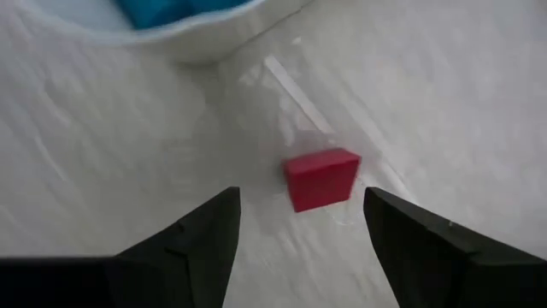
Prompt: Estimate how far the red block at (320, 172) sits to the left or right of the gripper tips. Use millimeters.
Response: Right by 12 millimeters.

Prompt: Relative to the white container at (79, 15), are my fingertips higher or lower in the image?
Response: Lower.

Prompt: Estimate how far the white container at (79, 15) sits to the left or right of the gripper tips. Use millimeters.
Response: Left by 102 millimeters.

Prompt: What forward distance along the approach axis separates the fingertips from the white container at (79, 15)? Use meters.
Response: 0.049 meters.

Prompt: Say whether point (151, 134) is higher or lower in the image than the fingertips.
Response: Higher.

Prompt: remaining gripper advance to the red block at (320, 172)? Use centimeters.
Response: 2.2 centimeters.

